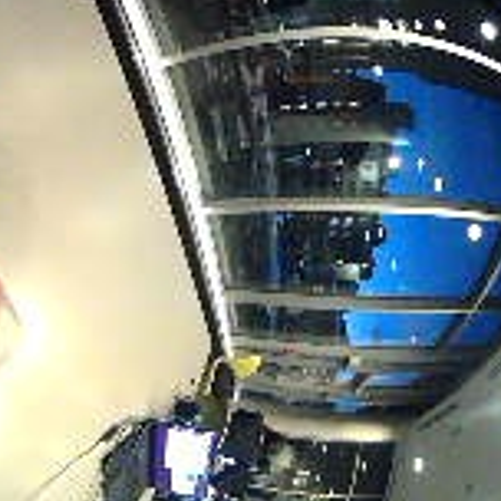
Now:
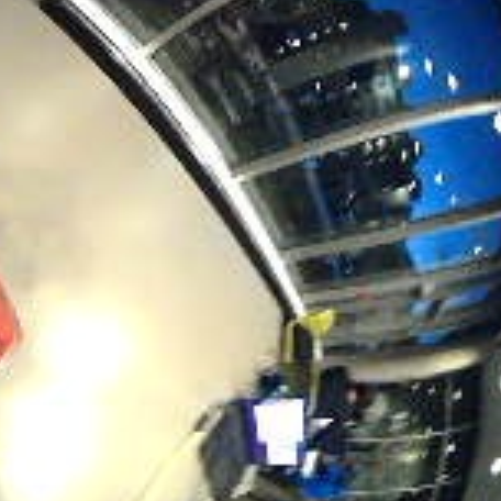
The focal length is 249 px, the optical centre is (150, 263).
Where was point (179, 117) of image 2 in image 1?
[173, 136]
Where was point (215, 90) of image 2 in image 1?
[214, 123]
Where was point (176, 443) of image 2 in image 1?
[80, 449]
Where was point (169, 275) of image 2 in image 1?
[115, 282]
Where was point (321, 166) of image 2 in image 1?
[285, 223]
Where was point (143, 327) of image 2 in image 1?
[75, 326]
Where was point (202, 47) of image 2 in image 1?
[217, 79]
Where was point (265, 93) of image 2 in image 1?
[258, 142]
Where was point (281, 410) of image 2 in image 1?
[191, 440]
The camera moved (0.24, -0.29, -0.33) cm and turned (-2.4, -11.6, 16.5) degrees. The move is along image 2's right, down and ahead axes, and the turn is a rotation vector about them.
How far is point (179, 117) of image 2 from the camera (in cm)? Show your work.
Same point in image 1: (173, 136)
Lens distortion: too large to triangulate
Estimated depth ≈ 157.1 cm
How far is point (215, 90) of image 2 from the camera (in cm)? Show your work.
Same point in image 1: (214, 123)
Lens distortion: too large to triangulate
Estimated depth ≈ 167.2 cm
